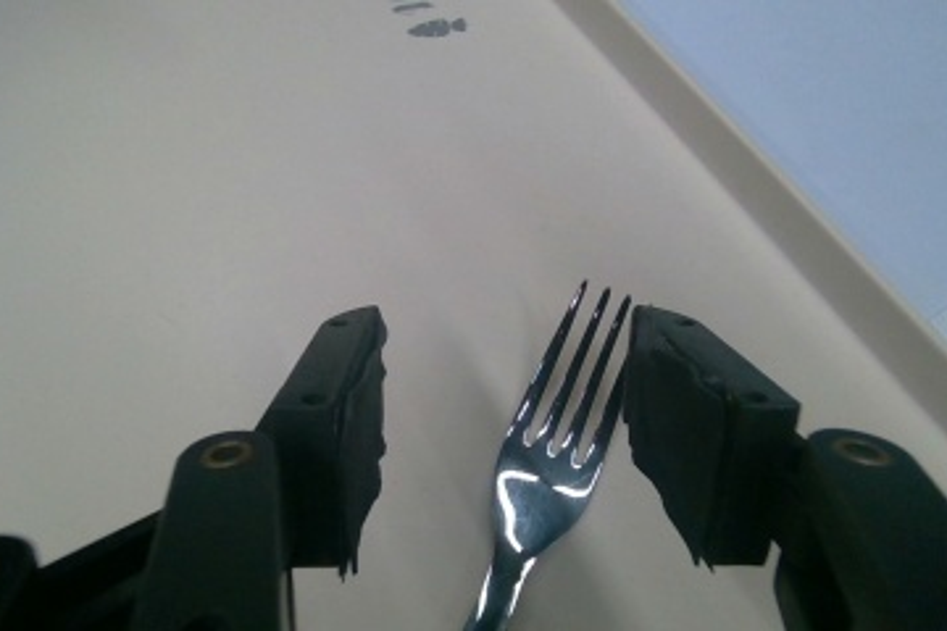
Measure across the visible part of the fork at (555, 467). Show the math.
True size ≈ 2.4 cm
Opposite edges: (504, 446), (594, 484)
Size in pixels = √((594 - 504)² + (484 - 446)²) = 98 px
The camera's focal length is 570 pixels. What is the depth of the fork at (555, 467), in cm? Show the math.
Distance from the camera = focal length · true size / size in pixels = 570 · 2.4 / 98 = 14.0 cm
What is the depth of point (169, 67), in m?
0.204
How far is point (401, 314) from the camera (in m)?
0.163
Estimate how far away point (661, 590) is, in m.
0.134
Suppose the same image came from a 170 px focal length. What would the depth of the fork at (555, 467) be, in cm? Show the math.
Distance from the camera = focal length · true size / size in pixels = 170 · 2.4 / 98 = 4.2 cm
